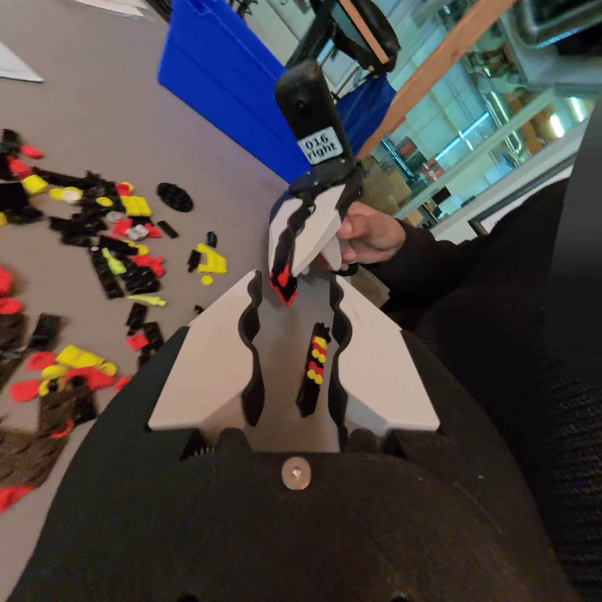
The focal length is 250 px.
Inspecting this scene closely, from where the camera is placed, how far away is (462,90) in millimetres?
4559

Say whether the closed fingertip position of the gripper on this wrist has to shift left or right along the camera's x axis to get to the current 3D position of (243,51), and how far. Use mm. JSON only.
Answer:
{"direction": "left", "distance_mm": 71}

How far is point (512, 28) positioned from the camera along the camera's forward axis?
2.827 meters

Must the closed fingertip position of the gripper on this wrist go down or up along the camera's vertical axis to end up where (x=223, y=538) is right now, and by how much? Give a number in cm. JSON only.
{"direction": "down", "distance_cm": 5.4}

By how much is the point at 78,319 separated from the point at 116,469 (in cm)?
11.3

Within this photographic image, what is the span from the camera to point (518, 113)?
10.204ft

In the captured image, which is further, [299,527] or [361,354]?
[361,354]

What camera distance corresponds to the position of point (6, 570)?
0.082 m

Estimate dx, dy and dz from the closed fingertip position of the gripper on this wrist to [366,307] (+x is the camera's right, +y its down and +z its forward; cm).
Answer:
(2.7, 1.7, -4.7)

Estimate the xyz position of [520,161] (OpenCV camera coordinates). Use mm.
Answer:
(3317, -2105, 3815)

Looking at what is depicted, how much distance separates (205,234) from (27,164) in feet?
0.376

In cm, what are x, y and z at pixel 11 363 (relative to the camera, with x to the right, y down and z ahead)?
(-12.1, 2.6, 10.6)

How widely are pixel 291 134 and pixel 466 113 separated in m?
6.178

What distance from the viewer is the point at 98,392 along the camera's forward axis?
122 millimetres

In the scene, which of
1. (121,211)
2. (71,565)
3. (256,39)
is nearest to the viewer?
(71,565)

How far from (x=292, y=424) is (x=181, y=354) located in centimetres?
13.3

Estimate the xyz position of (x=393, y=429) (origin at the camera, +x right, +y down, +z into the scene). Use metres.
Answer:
(0.023, 0.032, 0.062)

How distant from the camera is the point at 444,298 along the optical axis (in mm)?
295

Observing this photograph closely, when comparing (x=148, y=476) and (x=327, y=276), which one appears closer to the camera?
(x=148, y=476)

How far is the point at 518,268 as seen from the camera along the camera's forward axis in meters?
0.234

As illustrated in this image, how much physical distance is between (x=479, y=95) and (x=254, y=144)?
20.421 ft

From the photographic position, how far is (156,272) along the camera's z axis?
174mm

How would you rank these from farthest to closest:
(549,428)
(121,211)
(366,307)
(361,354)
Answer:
1. (121,211)
2. (549,428)
3. (366,307)
4. (361,354)

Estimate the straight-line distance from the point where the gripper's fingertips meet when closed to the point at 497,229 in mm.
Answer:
322

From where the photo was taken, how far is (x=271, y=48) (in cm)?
396.8

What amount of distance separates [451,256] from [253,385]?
0.387 m

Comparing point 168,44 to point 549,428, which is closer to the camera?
point 549,428
